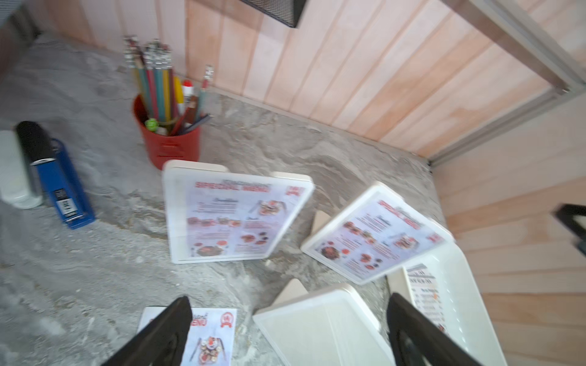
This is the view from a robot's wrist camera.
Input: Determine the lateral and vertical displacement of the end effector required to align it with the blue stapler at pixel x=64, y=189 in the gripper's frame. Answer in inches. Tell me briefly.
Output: Go 12.4 inches left and 1.8 inches down.
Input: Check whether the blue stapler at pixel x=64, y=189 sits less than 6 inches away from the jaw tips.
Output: no
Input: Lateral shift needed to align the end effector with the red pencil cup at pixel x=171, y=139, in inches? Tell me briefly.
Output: Estimate: 6.8 inches left.
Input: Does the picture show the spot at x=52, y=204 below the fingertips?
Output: No.
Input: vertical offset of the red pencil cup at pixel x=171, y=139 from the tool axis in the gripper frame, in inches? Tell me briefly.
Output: Roughly 0.4 inches up.
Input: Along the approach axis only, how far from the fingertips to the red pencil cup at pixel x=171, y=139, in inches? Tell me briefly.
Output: Still 9.5 inches.
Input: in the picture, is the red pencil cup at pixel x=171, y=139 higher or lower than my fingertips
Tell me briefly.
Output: The red pencil cup at pixel x=171, y=139 is higher in the picture.
